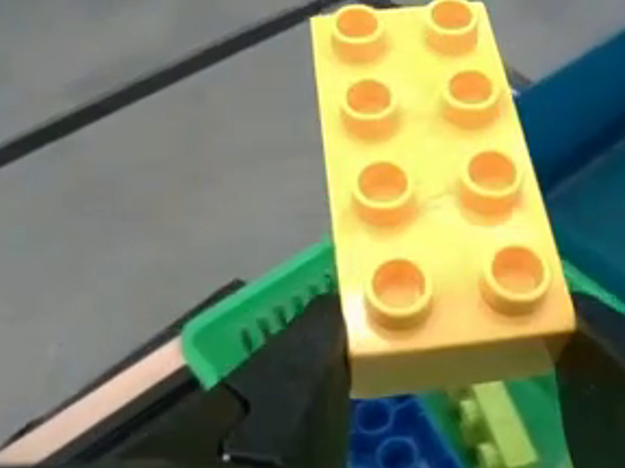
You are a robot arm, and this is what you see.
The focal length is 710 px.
**Which of the yellow brick at (435, 165) or the blue brick at (396, 445) has the larger y coordinate if y increases upward in the image?
(A) the blue brick (B) the yellow brick**
B

**If a flash went off at the camera, which object would its light reach last, the yellow brick at (435, 165) or the blue brick at (396, 445)?
(A) the blue brick (B) the yellow brick**
A

